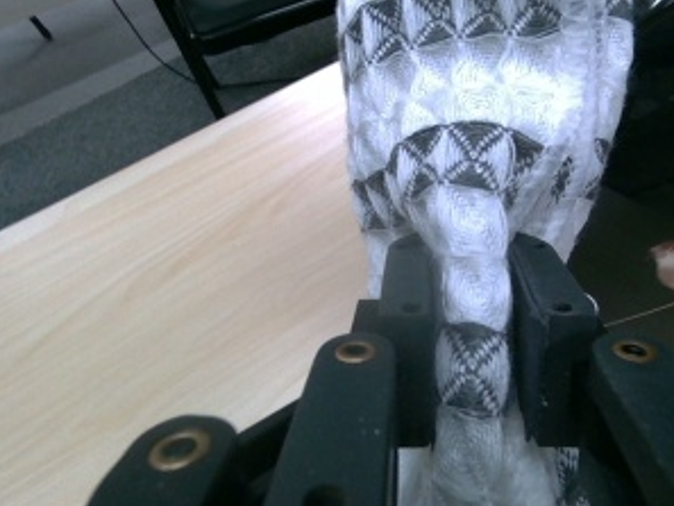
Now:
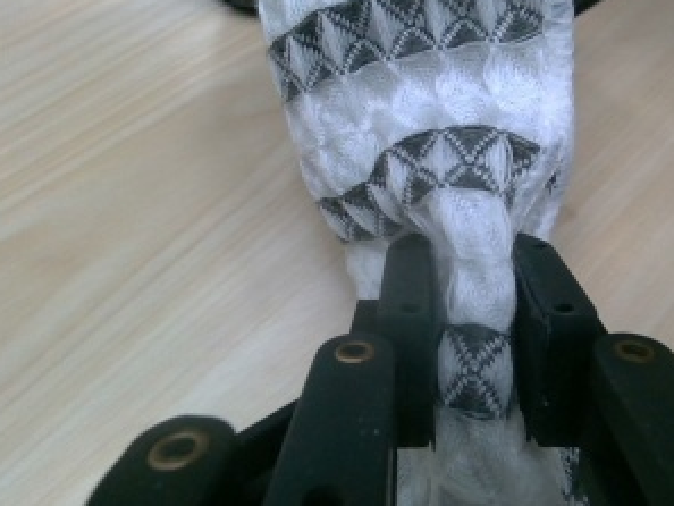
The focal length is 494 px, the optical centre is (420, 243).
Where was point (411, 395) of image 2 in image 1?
on the gripper
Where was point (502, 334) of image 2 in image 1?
moved
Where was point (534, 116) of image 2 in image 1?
moved
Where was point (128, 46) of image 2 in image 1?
hidden
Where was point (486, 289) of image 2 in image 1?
moved
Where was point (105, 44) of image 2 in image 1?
hidden
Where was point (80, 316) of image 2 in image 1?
out of view
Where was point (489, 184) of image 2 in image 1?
moved
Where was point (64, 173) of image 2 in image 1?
out of view
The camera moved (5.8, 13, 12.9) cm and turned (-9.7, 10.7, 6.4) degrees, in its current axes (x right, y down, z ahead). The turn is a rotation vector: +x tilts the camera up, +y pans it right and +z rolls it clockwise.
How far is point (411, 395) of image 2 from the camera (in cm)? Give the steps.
Same point in image 1: it moves with the camera, so can't triangulate
Estimated depth ≈ 6.9 cm
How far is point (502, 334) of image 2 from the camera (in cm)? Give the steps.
Same point in image 1: it moved, so can't triangulate
Estimated depth ≈ 7.5 cm
